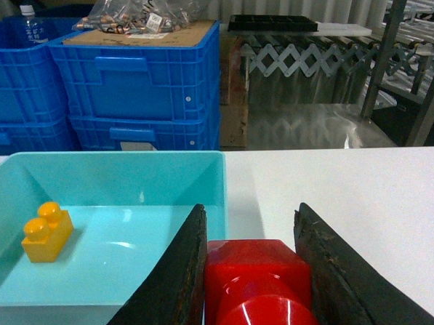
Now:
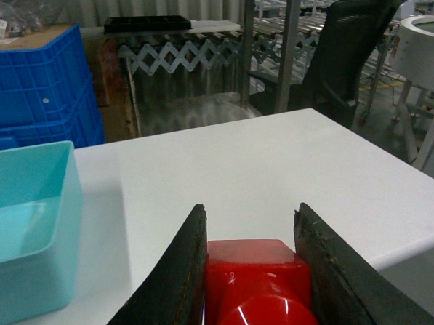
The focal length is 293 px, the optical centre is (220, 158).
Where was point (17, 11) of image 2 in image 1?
[171, 7]
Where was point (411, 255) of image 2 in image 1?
out of view
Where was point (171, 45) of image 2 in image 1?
[293, 47]
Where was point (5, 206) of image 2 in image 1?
[147, 204]
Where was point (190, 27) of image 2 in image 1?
[316, 30]
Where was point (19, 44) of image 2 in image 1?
[172, 40]
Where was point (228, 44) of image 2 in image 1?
[356, 51]
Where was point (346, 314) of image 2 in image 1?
on the gripper
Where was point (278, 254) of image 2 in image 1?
on the gripper
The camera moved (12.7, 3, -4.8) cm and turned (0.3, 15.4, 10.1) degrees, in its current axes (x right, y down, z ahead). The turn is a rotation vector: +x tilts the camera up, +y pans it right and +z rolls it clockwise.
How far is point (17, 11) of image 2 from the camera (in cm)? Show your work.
Match in image 1: (171, 7)
Lens distortion: small
With the camera's turn undone = (171, 7) rotated by (-0.3, -15.4, -10.1) degrees = (55, 13)
Shift in x = 55 − 17 = 38 px
Pixels from centre = 55 − 220 = -165 px
Depth = (focal length × move right − pixels from centre × move ahead) / shift = (293 × 12.7 − (-165) × (-4.8)) / 38 = (3721.1 − 792) / 38 = 2929.1 / 38 = 77.1 cm
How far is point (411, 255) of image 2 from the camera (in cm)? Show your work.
Match in image 1: out of view, so can't triangulate
Estimated depth ≈ 43.1 cm
